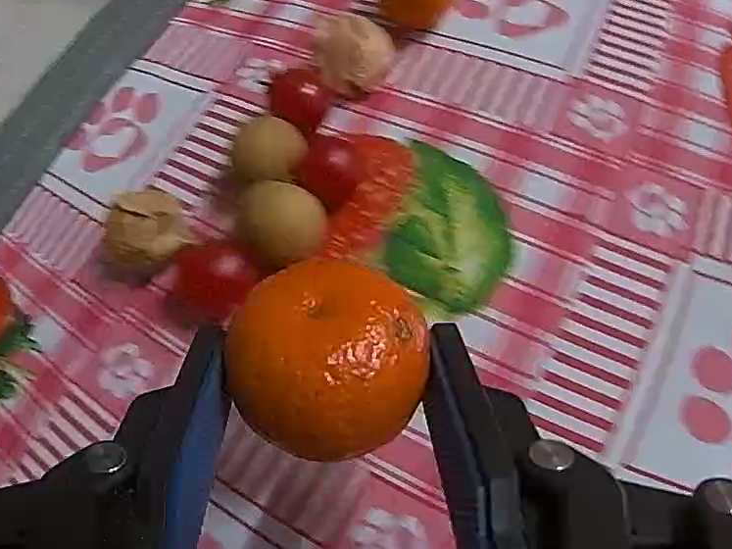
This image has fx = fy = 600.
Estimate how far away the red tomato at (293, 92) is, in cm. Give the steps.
Physical span ≈ 2.2 cm
Endpoints: (273, 79), (326, 113)
Span in pixels = √((326 − 273)² + (113 − 79)²) = 63 px
Distance = focal length × physical span / span in pixels = 600 × 2.2 / 63 = 21.0 cm
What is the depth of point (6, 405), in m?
0.184
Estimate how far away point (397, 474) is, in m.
0.147
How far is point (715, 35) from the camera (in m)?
0.200
